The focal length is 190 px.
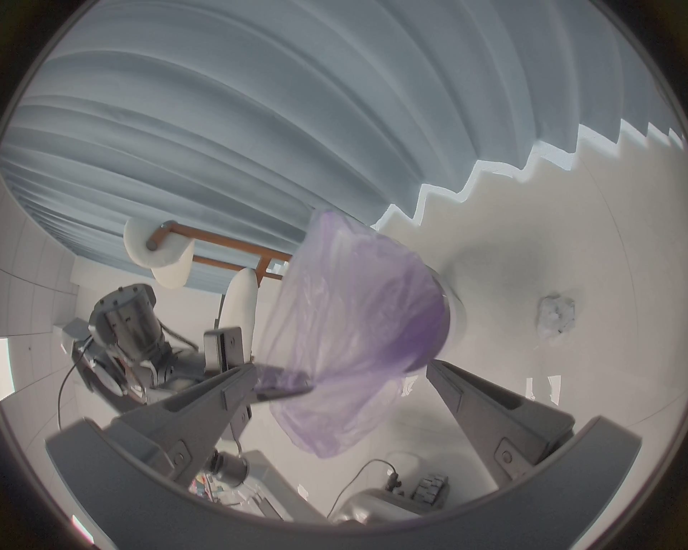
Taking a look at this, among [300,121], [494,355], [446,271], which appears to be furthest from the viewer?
[446,271]

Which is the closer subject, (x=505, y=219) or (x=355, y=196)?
(x=505, y=219)

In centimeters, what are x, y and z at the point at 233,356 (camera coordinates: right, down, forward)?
(-10.3, 7.5, 15.2)

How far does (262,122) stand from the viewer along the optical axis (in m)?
0.38

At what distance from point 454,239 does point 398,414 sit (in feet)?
1.93

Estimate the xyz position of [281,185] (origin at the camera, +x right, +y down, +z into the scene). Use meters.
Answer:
(-0.193, -0.291, 0.536)

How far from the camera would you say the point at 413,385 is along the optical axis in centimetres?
50.7

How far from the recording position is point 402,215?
2.278 feet

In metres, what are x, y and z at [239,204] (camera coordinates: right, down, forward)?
(-0.429, -0.303, 0.680)

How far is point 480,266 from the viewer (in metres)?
0.45

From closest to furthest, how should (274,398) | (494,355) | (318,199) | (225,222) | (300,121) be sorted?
(274,398) → (300,121) → (494,355) → (318,199) → (225,222)

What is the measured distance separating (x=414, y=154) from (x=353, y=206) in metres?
0.28

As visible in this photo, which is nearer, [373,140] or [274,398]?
[274,398]

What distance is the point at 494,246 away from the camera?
1.406ft

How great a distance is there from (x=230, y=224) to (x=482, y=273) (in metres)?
1.05

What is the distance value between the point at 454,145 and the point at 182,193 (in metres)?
0.95

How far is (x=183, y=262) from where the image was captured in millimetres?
553

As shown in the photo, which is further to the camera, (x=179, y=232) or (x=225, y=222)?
(x=225, y=222)

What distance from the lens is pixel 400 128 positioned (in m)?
0.38

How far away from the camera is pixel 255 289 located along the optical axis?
510 millimetres

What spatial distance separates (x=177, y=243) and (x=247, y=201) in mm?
347

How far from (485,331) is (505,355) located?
0.08 meters

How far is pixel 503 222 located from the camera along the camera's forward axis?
41.5cm
